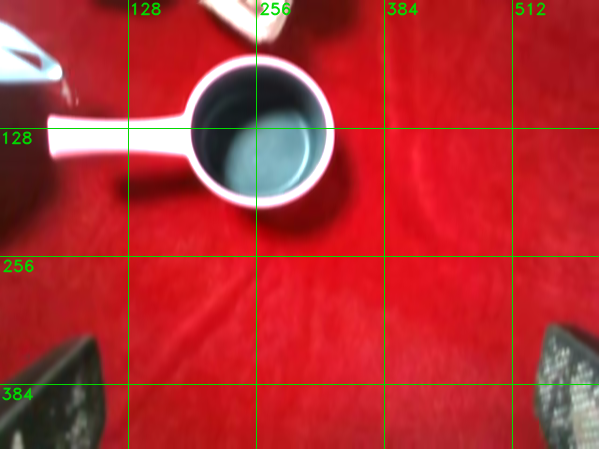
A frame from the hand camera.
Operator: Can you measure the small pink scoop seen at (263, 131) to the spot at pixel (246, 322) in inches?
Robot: Approx. 5.3 inches
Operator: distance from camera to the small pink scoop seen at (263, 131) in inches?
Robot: Approx. 15.7 inches
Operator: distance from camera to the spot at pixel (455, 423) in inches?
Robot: Approx. 16.5 inches
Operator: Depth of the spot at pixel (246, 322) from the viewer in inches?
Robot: Approx. 15.6 inches
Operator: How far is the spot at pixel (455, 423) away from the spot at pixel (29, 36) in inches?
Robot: Approx. 15.6 inches
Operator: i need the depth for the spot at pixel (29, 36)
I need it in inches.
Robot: Approx. 14.8 inches
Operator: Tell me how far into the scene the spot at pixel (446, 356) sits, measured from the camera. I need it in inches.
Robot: Approx. 16.5 inches
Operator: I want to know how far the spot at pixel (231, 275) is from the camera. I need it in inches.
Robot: Approx. 15.5 inches
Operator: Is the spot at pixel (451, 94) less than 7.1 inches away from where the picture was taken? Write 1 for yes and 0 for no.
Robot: 0
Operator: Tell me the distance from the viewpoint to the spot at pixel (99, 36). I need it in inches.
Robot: Approx. 15.0 inches
